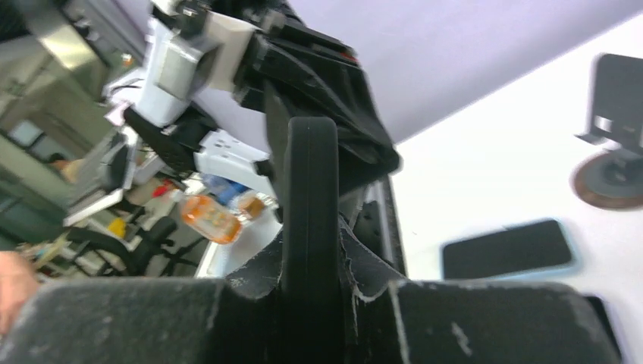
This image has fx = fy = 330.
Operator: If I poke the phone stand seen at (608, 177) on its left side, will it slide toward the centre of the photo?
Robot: no
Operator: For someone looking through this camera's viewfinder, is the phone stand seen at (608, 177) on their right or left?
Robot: right
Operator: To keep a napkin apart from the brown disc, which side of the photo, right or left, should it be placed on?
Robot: left
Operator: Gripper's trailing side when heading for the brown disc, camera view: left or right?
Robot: left
